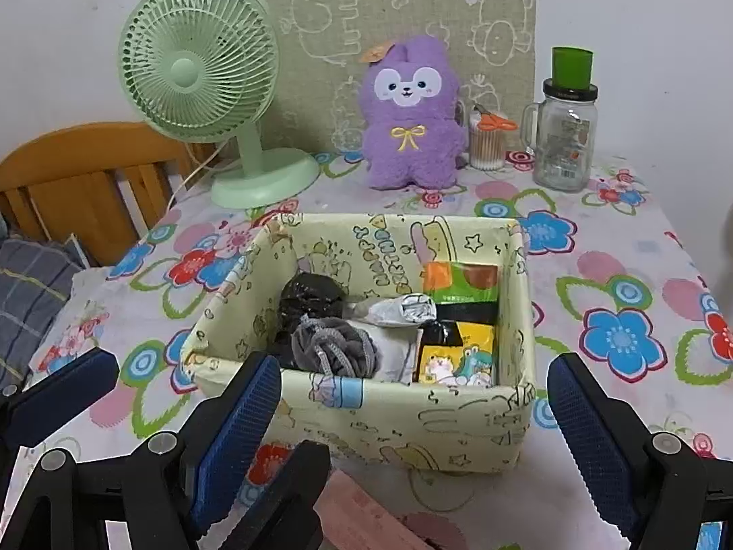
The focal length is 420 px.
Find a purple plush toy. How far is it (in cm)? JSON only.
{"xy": [410, 111], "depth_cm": 51.6}
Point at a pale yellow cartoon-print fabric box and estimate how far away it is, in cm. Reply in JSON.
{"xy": [484, 421], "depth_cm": 19.2}
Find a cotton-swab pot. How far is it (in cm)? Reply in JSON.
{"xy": [488, 141], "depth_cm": 56.3}
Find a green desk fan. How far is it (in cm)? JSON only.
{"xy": [201, 84], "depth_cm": 40.1}
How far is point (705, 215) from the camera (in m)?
0.67
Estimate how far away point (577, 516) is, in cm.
20.4
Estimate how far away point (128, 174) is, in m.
0.71
